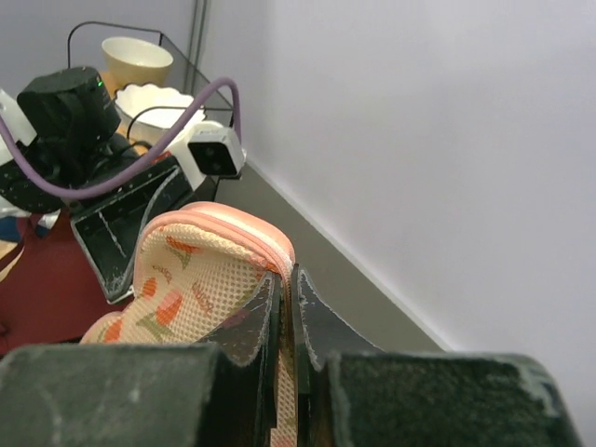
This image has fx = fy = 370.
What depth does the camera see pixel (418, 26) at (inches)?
approximately 23.1 inches

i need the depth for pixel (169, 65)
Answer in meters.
approximately 0.641 meters

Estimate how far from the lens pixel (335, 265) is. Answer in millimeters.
approximately 754 millimeters

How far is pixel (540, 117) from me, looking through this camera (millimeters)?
approximately 511 millimeters

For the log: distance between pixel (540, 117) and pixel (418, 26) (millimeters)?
approximately 238 millimeters

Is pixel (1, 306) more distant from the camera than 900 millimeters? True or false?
false

